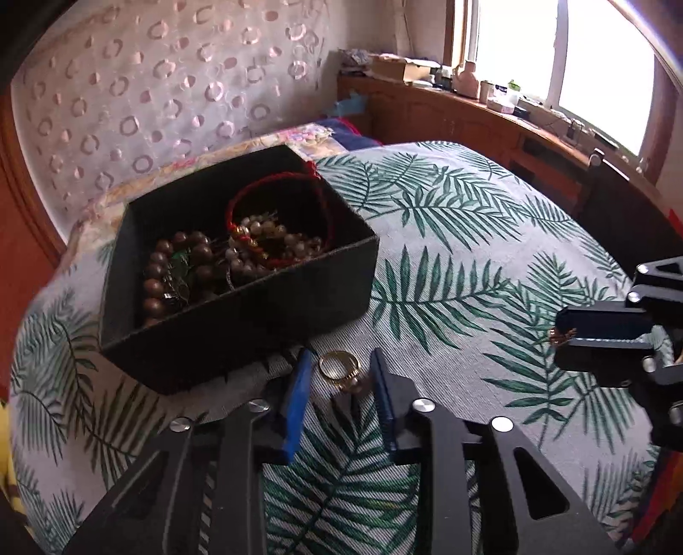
1. Please tell me the depth of pixel column 354, row 445 as seen from the camera. Use millimeters. Answer in a sentence.
It's 105 mm away.
2. Is pixel column 234, row 93 farther from the camera than pixel column 220, row 237, or is it the other way around? Answer in a sentence.
I'd go with pixel column 234, row 93.
3. Camera-to-pixel column 370, row 121 range (millimeters)? Tell me briefly.
About 1563 mm from the camera.
4. Depth to pixel column 140, row 320, please. Use millimeters. Answer in a sentence.
I'd say 113 mm.
